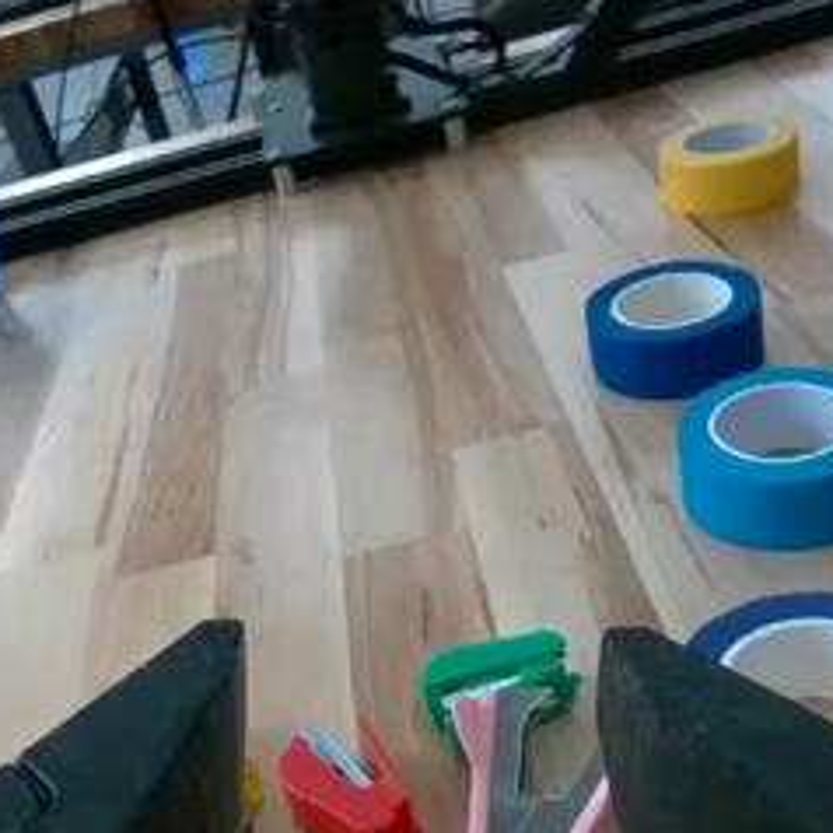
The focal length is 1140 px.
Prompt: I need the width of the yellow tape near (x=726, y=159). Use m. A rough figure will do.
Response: 0.06 meters

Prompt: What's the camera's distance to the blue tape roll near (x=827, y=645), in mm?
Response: 266 millimeters

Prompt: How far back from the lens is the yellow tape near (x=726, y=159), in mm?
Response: 508 millimeters

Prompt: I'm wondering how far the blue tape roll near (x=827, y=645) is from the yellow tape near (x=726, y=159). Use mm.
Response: 312 millimeters

